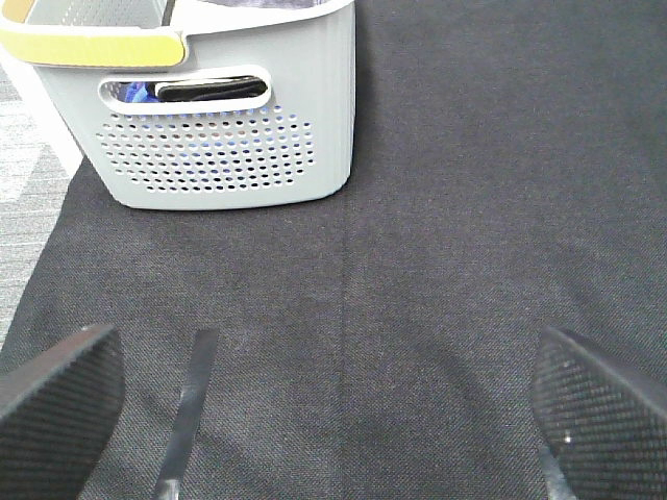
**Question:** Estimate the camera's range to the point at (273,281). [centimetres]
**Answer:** Depth: 42 cm.

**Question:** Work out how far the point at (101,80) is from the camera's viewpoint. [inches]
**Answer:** That's 14 in.

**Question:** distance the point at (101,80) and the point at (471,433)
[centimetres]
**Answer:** It's about 34 cm.

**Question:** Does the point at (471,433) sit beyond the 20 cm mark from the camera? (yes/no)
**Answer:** yes

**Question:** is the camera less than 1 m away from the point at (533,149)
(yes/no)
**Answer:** yes

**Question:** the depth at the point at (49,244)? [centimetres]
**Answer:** Maybe 46 cm.

